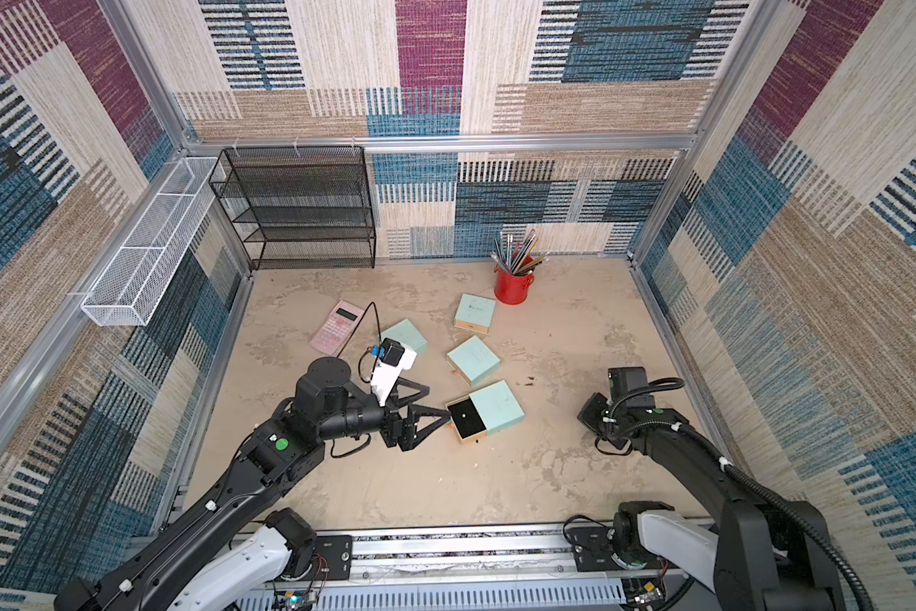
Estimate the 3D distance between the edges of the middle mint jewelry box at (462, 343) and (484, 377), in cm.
9.8
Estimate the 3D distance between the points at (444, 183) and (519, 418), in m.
0.616
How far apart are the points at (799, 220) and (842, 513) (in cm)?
49.0
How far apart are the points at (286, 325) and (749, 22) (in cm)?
120.4
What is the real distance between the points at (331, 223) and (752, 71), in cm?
102.1
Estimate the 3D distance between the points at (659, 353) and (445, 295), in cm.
56.8
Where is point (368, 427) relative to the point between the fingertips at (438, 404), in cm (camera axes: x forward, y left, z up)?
-6.8, 10.3, -1.5
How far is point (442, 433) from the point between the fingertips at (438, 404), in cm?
26.8
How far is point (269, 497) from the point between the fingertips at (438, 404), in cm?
27.8
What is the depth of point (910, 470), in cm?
56.5
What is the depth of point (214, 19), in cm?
76.3
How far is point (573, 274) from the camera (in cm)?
120.4
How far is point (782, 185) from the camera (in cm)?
74.8
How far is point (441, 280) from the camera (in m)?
1.191
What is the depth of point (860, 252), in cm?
61.7
